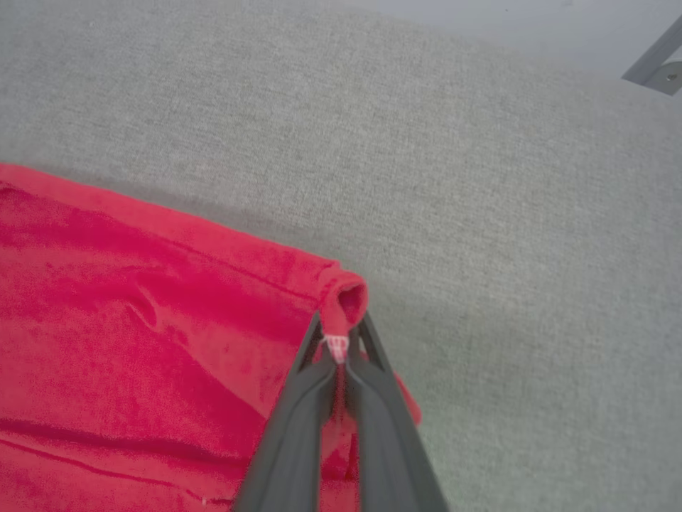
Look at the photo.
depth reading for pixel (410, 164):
20.8 cm
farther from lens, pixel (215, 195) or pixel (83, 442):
pixel (215, 195)
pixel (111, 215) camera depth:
16.8 cm
